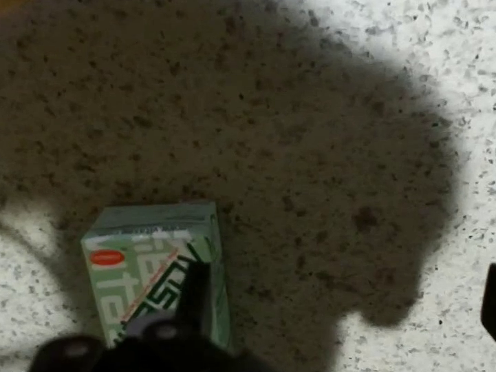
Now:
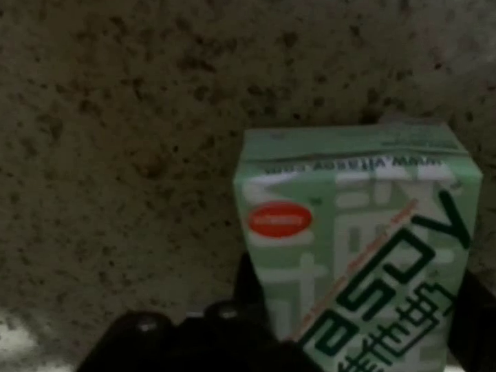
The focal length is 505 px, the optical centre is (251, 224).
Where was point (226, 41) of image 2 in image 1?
[101, 157]
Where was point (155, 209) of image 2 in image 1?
[63, 248]
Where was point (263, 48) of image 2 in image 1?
[121, 161]
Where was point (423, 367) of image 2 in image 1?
hidden
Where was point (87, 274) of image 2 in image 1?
[21, 287]
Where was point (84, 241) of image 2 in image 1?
[19, 266]
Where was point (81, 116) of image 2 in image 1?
[18, 193]
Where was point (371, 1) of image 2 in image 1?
[178, 141]
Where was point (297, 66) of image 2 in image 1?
[142, 171]
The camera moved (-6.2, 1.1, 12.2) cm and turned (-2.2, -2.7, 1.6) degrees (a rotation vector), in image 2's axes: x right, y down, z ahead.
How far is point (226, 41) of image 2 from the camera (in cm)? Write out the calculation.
Same point in image 1: (101, 157)
Lens distortion: small
Without the rotation = (101, 157) rotated by (2.2, 2.7, -1.6) degrees = (124, 142)
Shift in x = 124 − 226 = -102 px
Pixels from centre = 124 − 251 = -127 px
Depth = (focal length × move right − pixels from centre × move ahead) / shift = (505 × (-6.2) − (-127) × 12.2) / (-102) = (-3131 − (-1549.4)) / (-102) = -1581.6 / (-102) = 15.5 cm
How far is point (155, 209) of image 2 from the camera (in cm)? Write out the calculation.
Same point in image 1: (63, 248)
Lens distortion: small
Without the rotation = (63, 248) rotated by (2.2, 2.7, -1.6) degrees = (90, 233)
Shift in x = 90 − 155 = -65 px
Pixels from centre = 90 − 251 = -161 px
Depth = (focal length × move right − pixels from centre × move ahead) / shift = (505 × (-6.2) − (-161) × 12.2) / (-65) = (-3131 − (-1964.2)) / (-65) = -1166.8 / (-65) = 18.0 cm
